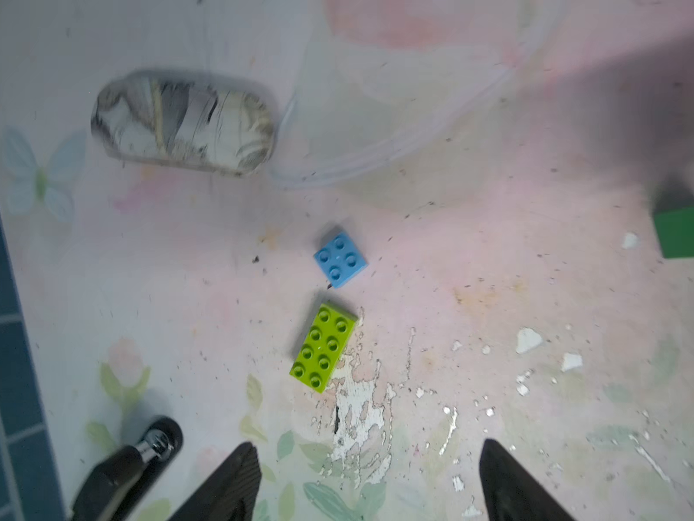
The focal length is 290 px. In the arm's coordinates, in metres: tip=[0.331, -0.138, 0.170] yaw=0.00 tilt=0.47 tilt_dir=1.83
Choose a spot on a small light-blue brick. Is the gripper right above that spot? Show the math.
Small light-blue brick: pixel (341, 259)
Going straight down, the gripper lands at: (392, 337)
Error right in the picture ≈ -0.042 m
Error up in the picture ≈ 0.063 m
Picture right, in the arm's axes = (cos(yaw), sin(yaw)) = (cos(0.00), sin(0.00)) = (1.000, 0.000)
Picture up, in the arm's axes = (-sin(yaw), cos(yaw)) = (0.000, 1.000)
Move = error right · picture right + error up · picture up = -0.042 · (1.000, 0.000) + 0.063 · (0.000, 1.000) = (-0.042, 0.063) m
Goal = tip + move = (0.331, -0.138) + (-0.042, 0.063) = (0.289, -0.075) m
Length of the move = √((-0.042)² + 0.063²) = 0.076 m
Lined up (within 0.02 m)? 0.076 ≥ 0.02, so no
